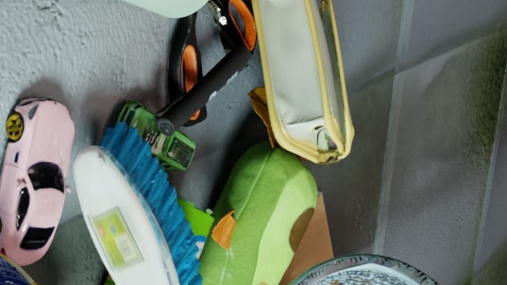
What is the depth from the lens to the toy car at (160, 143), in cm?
72.1
